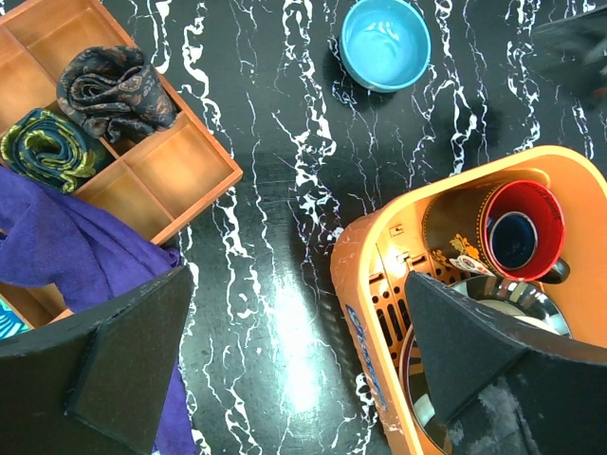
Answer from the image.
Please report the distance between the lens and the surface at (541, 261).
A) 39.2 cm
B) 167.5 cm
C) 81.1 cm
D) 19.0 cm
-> A)
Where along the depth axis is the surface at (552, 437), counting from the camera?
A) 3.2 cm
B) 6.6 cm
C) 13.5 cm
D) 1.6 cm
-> B)
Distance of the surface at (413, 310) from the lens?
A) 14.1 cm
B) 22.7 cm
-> A)
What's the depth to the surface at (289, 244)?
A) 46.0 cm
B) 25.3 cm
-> A)
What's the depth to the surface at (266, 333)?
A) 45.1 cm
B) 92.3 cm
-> A)
